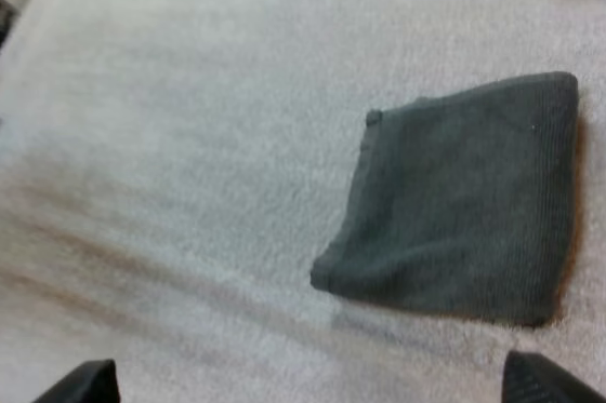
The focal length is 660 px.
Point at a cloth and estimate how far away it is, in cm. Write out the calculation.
Position in the image: (460, 220)
Edges: (354, 175), (574, 203)
Size in the image = sqrt((574 - 354)**2 + (203 - 175)**2) = 222 px
Actual size ~ 14.4 cm
Distance = focal length * actual size / size in the image = 660 * 14.4 / 222 = 42.8 cm
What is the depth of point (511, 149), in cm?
42.2
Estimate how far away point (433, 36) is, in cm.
49.3
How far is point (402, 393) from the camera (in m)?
0.396
